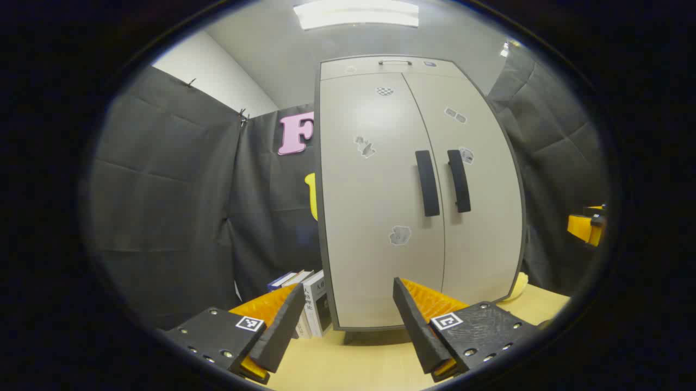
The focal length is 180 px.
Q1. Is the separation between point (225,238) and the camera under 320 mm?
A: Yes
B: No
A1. B: No

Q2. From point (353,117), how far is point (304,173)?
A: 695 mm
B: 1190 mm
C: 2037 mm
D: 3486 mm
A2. A: 695 mm

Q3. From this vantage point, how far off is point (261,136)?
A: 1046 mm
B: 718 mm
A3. A: 1046 mm

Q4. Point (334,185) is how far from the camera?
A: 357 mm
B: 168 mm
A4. A: 357 mm

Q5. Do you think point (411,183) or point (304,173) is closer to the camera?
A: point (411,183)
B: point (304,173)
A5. A: point (411,183)

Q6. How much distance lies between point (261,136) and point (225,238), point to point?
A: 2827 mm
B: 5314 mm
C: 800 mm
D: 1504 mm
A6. C: 800 mm

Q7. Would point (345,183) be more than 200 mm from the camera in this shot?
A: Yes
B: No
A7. A: Yes

